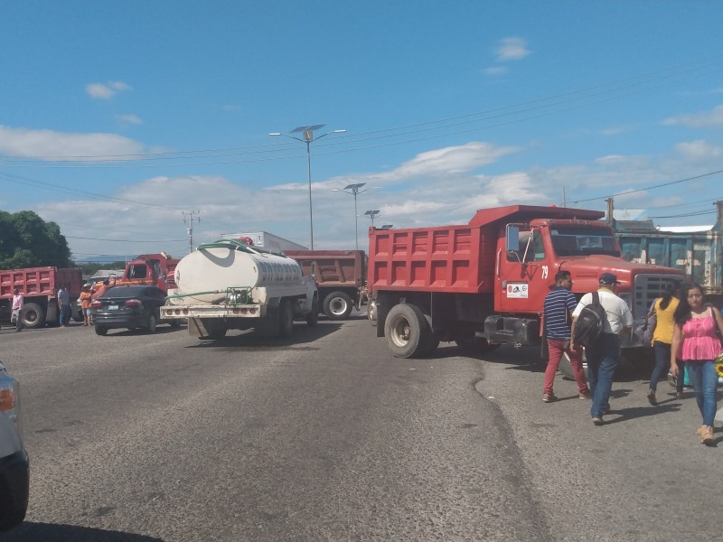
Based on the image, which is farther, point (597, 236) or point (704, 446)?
point (597, 236)

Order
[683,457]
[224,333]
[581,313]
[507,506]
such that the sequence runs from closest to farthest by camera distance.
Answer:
[507,506], [683,457], [581,313], [224,333]

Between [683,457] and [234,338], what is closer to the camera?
[683,457]

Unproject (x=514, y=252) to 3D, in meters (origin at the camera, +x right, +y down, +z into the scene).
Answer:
(2.58, -0.31, 11.77)

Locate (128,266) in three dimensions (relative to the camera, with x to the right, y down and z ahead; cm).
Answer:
(-914, -16, 2739)

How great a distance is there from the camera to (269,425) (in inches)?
307

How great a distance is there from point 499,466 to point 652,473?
1.26 m

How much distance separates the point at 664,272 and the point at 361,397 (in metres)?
5.01

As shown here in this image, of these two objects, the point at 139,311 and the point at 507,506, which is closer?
the point at 507,506

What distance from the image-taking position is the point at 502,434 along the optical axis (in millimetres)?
7324

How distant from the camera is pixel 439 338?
46.2ft

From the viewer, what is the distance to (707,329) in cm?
706

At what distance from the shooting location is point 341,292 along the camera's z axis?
26531mm

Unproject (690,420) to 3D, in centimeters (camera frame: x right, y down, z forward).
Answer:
(370, 168, 783)

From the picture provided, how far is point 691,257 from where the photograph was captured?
52.4 feet

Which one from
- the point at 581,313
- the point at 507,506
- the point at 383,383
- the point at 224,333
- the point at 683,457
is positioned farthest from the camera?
the point at 224,333

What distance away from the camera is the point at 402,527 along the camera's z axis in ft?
15.4

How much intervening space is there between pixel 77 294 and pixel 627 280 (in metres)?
25.9

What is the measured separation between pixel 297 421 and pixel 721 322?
4617mm

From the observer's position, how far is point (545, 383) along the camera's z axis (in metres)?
8.97

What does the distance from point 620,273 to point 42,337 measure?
56.3 feet

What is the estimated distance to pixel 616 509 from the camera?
197 inches

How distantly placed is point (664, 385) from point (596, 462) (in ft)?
15.6
